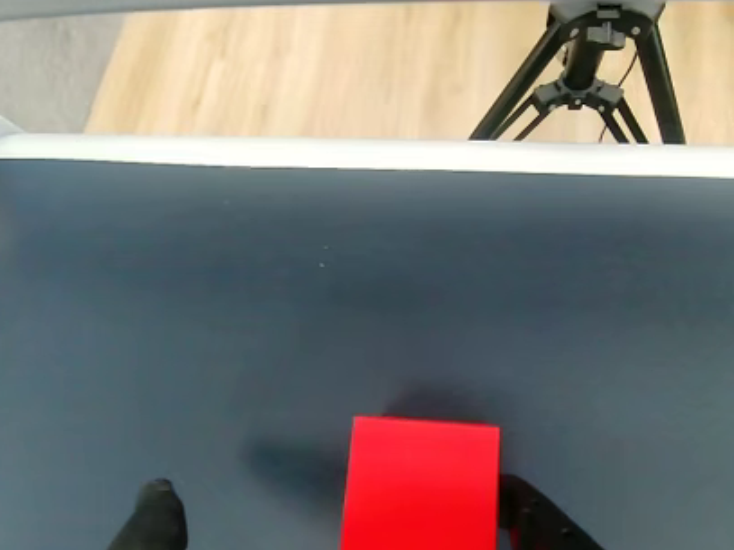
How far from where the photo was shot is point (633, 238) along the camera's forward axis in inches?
3.99

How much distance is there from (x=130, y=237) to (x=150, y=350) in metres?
0.031

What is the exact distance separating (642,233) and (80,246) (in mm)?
146

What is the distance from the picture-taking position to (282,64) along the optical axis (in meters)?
0.907

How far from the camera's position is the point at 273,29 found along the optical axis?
0.928 meters

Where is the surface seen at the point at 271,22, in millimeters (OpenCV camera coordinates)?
(-181, -489, 933)

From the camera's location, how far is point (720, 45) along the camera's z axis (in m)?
0.742

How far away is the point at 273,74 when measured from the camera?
90.5 cm

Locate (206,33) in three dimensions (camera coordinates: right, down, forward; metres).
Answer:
(-0.312, -0.473, 0.955)

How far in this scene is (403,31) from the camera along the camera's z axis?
0.871 metres

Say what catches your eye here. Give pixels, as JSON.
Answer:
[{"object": "red cube", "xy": [422, 502]}]

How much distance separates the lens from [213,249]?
0.122 m

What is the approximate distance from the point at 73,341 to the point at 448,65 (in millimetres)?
846

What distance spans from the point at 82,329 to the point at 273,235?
5.8cm

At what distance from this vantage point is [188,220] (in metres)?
0.124

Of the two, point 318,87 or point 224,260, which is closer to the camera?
point 224,260
